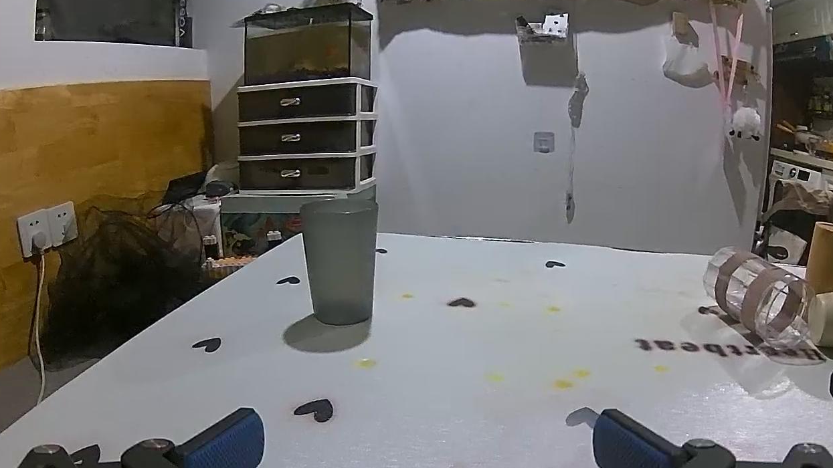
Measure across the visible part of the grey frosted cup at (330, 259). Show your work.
Actual size ≈ 6.6 cm
Endpoints: (306, 262), (375, 254)
Size in the image = √((375 − 306)² + (262 − 254)²) = 69 px
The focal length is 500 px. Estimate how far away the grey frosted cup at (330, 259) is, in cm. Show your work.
Depth = focal length × actual size / size in the image = 500 × 6.6 / 69 = 47.8 cm
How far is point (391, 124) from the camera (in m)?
1.349
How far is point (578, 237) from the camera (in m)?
1.354
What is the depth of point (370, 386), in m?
0.379
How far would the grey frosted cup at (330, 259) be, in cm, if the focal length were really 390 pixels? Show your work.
Depth = focal length × actual size / size in the image = 390 × 6.6 / 69 = 37.3 cm
